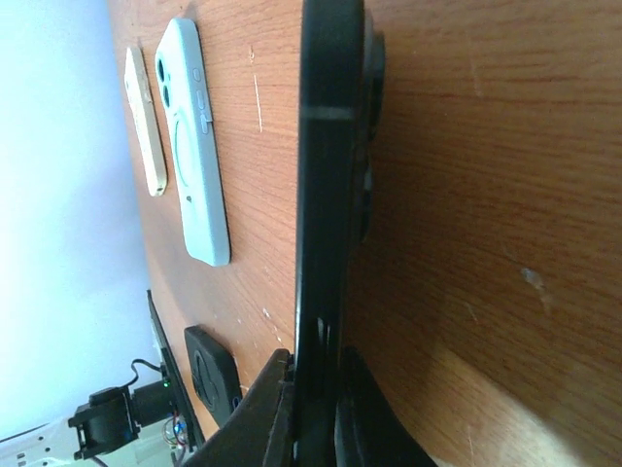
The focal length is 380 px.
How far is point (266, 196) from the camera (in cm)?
17.4
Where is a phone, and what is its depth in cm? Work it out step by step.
Pixel: (180, 70)
Opposite edges: (171, 20), (213, 266)
Size in the image = sqrt((213 - 171)^2 + (266 - 20)^2) = 250 px
Real size ≈ 14.9 cm
Depth = focal length * real size / size in the image = 380 * 14.9 / 250 = 22.6 cm
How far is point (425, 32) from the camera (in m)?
0.082
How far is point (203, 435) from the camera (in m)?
0.520
